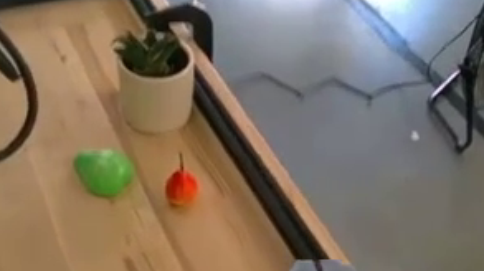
1. If the robot grabbed the small orange-red fruit near column 184, row 187 when it meant to grab the green fruit near column 104, row 172, did it err to the left or right?
Right
2. Reading this photo right to left, which comes first, the green fruit near column 104, row 172 or the small orange-red fruit near column 184, row 187?
The small orange-red fruit
3. Scanning upward from the bottom edge of the image, which of the small orange-red fruit near column 184, row 187 or the white potted plant do you hit first?
The small orange-red fruit
